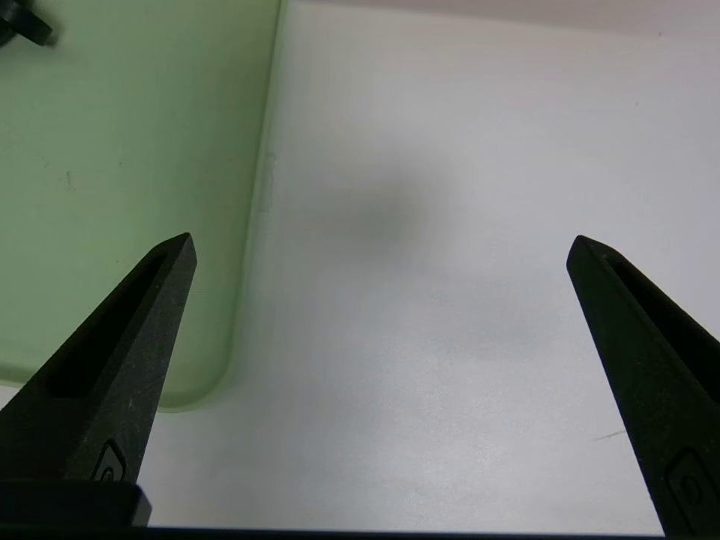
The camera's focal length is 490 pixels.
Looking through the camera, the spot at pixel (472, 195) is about 261mm away.
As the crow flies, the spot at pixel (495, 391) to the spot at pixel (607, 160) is 135mm.
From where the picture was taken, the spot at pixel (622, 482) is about 257mm away.
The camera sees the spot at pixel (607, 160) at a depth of 262mm.
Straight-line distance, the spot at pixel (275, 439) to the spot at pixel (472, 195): 167mm.
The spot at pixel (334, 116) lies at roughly 263mm from the camera.
